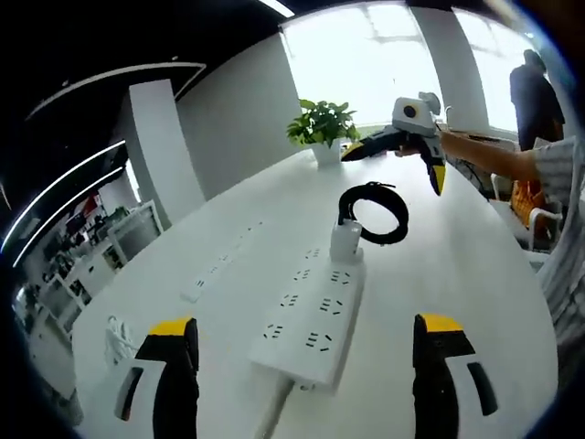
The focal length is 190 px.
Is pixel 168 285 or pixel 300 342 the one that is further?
pixel 168 285

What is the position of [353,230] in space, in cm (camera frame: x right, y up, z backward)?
(6.6, 0.0, -23.8)

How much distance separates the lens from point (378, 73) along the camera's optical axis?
1.510 metres

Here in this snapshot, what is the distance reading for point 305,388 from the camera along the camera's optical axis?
0.474 feet

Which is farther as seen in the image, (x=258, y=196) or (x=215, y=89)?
(x=215, y=89)

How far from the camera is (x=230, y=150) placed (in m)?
2.656

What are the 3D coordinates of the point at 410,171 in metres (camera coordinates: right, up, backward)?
(0.396, 0.212, -0.594)

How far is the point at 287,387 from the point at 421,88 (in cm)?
258.4

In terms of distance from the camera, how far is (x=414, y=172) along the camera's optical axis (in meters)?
0.581

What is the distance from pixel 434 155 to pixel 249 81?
271.9 centimetres

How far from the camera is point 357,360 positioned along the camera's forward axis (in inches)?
6.24

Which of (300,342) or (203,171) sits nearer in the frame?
(300,342)

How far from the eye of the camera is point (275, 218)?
1.706ft

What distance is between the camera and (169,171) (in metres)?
2.134

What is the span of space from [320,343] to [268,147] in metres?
2.649

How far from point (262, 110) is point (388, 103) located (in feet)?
5.183

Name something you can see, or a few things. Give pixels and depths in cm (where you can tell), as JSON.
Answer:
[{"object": "potted plant", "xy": [321, 130], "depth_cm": 83.2}, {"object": "power strip", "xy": [312, 321], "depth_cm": 18.6}, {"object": "white tabletop", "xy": [474, 274]}]

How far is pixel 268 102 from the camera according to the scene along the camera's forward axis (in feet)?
6.883
